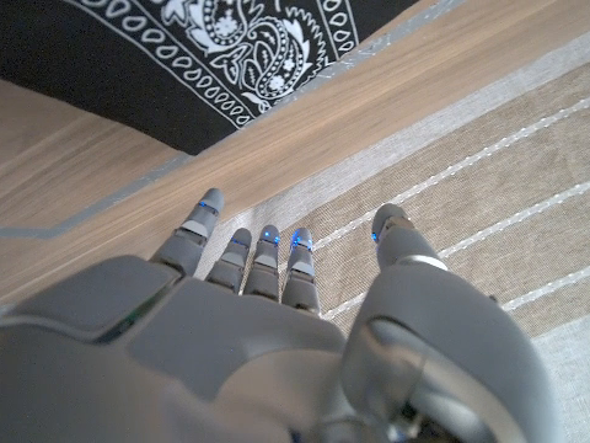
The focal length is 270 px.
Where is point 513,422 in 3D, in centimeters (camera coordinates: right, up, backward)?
(3.7, -3.1, -4.4)

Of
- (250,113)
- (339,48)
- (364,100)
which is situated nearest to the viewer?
(339,48)

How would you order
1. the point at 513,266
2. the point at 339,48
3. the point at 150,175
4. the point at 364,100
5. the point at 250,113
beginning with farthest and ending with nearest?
1. the point at 513,266
2. the point at 364,100
3. the point at 150,175
4. the point at 250,113
5. the point at 339,48

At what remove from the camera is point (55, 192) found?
8.40 inches

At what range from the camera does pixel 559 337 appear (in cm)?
40.4

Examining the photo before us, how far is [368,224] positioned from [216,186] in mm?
260

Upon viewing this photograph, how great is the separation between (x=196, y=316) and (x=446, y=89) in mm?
442

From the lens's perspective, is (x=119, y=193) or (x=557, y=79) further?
(x=557, y=79)

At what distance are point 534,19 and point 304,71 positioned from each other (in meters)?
0.303

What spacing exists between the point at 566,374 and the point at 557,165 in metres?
0.294

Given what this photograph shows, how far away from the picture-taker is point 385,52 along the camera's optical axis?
0.784 feet

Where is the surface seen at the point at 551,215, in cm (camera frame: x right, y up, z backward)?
(39.7, 0.8, -41.9)

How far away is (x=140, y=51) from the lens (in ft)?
0.450

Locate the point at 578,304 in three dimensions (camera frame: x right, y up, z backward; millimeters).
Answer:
(427, -116, -403)

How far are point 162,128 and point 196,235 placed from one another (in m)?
0.103

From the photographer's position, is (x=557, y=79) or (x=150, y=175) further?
(x=557, y=79)

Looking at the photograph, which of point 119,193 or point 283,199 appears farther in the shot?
point 283,199

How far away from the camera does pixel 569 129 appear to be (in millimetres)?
424

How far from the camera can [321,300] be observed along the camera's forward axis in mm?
472

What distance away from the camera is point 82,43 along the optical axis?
0.122 m

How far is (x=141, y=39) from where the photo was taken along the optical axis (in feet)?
0.437

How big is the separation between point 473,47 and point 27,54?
0.379 metres

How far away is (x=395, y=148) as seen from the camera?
46.9cm
